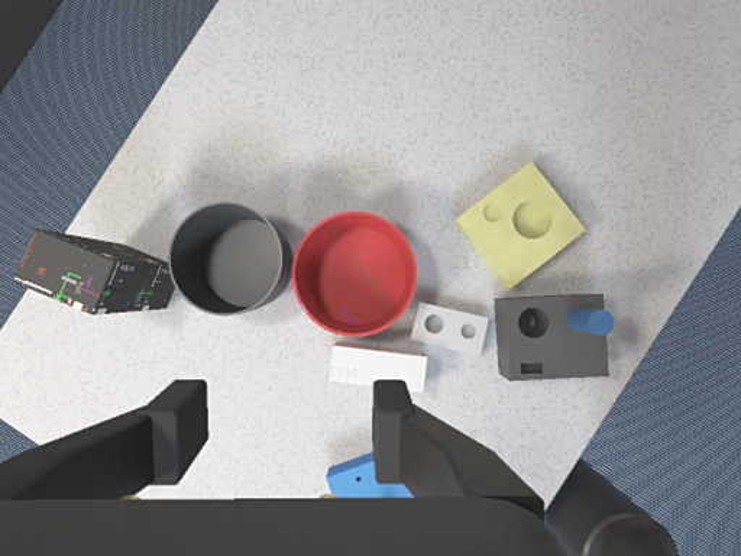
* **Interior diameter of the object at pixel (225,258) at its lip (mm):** 94
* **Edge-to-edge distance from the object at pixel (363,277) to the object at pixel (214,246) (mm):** 6
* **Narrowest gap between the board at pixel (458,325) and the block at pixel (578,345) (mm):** 9
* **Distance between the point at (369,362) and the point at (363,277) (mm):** 86
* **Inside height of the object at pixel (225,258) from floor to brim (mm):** 67
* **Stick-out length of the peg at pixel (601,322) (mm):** 42
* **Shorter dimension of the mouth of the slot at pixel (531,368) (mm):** 9
